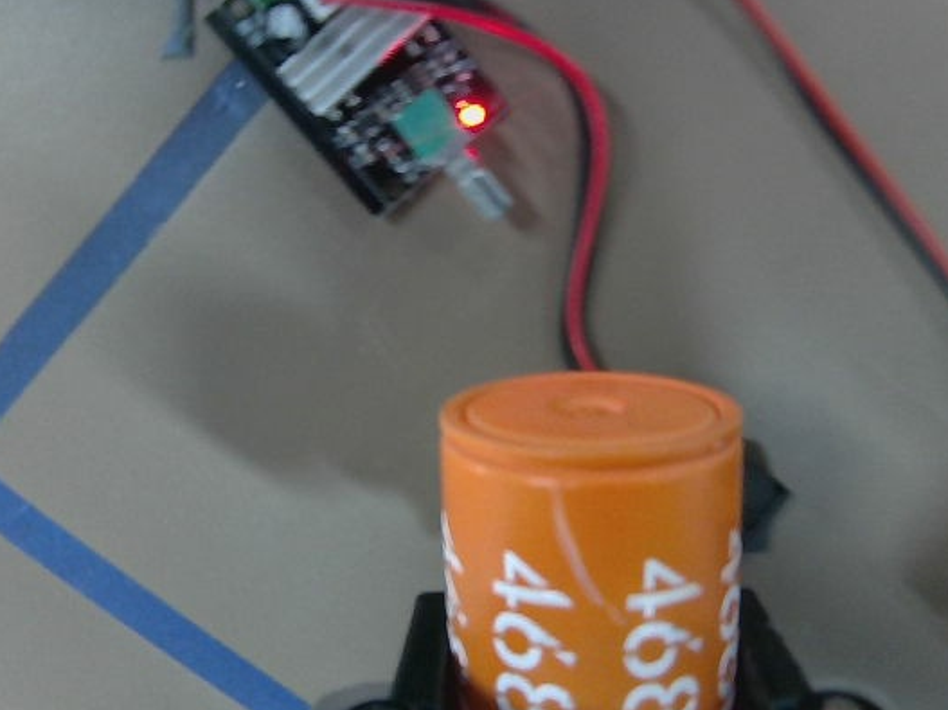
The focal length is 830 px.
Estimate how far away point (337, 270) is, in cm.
17.8
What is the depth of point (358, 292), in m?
0.18
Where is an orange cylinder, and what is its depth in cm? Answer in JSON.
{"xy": [590, 484], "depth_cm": 10.9}
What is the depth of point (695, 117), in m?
0.18
